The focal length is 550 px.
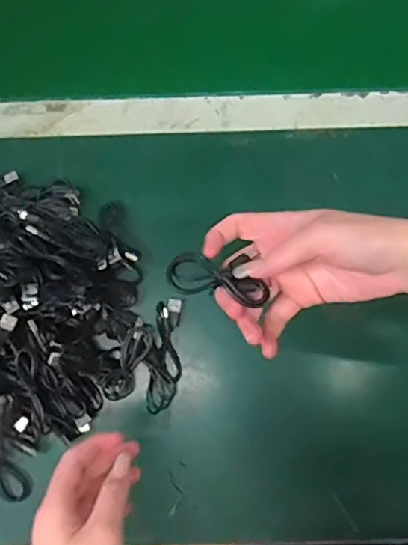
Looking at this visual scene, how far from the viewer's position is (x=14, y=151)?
1.852ft

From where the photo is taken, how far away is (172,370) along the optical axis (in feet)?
1.75

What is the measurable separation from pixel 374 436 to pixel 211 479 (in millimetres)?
160

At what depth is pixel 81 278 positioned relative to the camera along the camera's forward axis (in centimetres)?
51.6

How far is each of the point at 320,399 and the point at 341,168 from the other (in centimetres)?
23.1

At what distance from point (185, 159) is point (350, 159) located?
0.563 feet

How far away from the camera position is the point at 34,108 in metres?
0.57

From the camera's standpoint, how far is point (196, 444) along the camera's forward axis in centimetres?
53.3

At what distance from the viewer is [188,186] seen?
57.5cm

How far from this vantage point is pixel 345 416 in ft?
1.79

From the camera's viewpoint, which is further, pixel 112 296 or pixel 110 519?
pixel 112 296

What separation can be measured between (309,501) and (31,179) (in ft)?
1.35

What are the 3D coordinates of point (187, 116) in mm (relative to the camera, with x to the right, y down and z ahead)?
(-18, -166, 568)

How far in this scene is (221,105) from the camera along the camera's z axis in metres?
0.57

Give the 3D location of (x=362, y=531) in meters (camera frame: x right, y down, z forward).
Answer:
(0.141, 0.228, 0.518)

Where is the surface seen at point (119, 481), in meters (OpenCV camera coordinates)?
(-0.053, 0.129, 0.355)

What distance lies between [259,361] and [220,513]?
0.14 m

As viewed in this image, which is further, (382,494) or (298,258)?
(382,494)

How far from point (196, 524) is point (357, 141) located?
400mm

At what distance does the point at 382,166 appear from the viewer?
562 mm

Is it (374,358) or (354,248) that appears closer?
(354,248)
